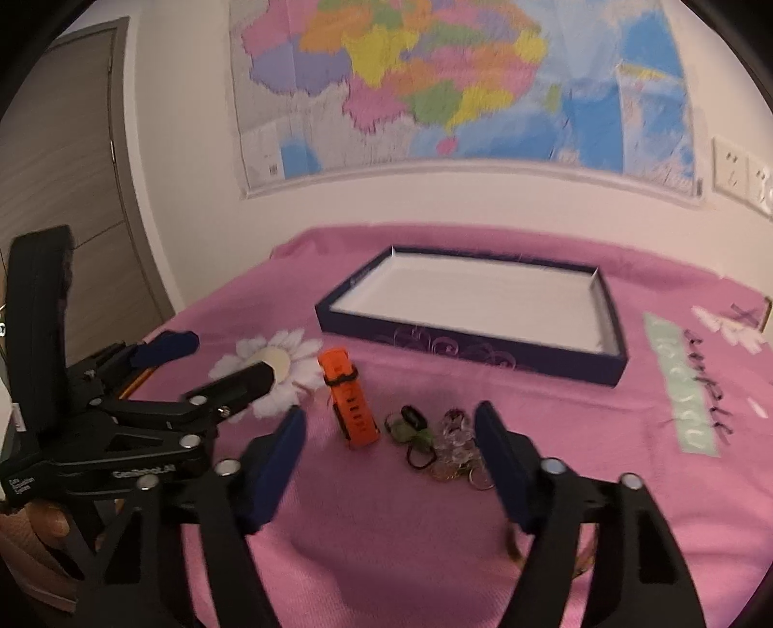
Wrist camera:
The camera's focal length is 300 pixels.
Operator: Is the orange watch narrow enough to fit between fingers that open to 30 mm? (Y/N)
Robot: Y.
Operator: Image-space vertical direction needed to move the pink cloth at 371,544 onto the orange watch: up or down?
Robot: up
